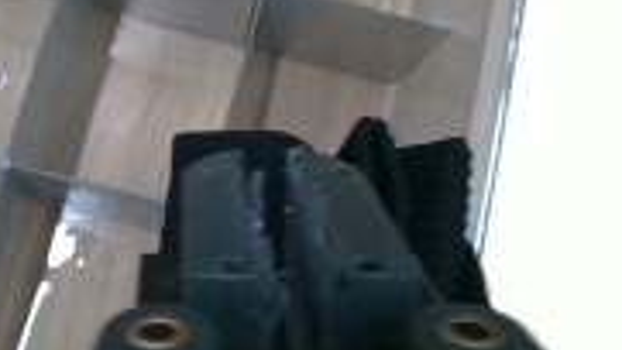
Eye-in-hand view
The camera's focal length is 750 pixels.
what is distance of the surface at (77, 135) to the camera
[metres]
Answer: about 0.255 m
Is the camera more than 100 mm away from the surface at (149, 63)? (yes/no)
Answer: yes
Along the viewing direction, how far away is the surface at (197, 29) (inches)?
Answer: about 10.4 in
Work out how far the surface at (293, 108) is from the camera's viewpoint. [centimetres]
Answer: about 27.1 cm
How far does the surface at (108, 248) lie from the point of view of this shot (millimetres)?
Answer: about 248 mm
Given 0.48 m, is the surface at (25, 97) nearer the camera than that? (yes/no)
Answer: yes
